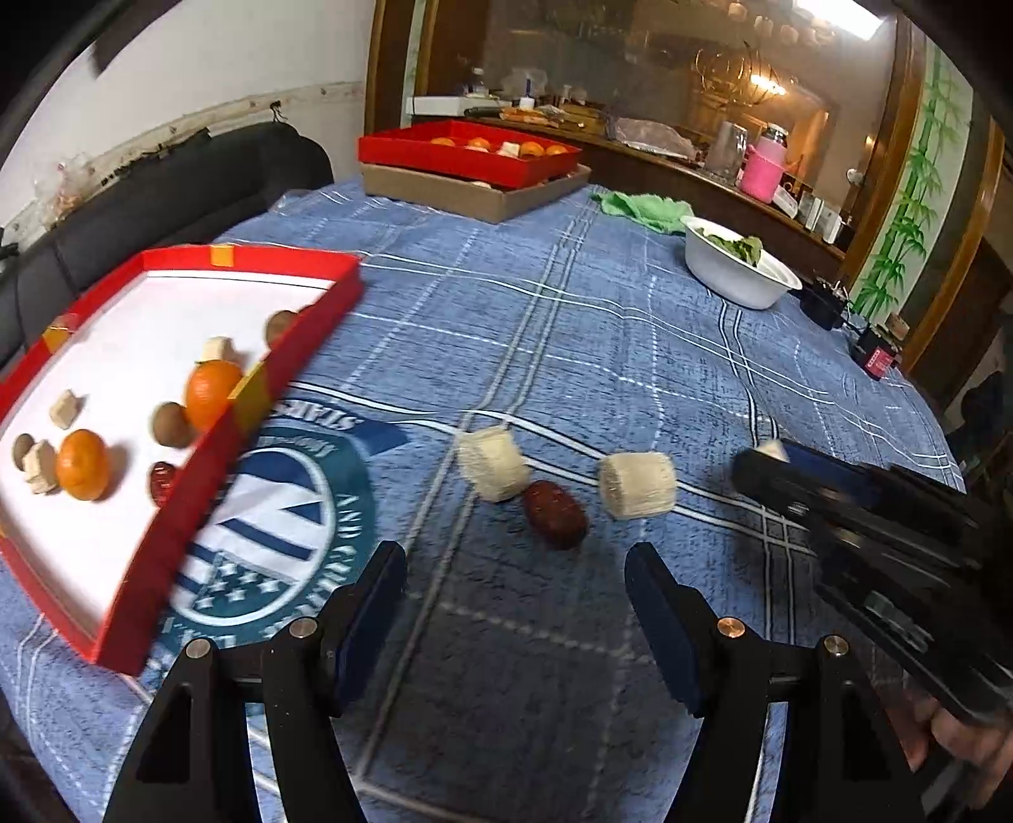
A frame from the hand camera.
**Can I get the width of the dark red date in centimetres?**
1.9 cm

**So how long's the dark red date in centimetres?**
2.8 cm

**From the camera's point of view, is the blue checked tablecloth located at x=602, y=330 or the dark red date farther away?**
the blue checked tablecloth

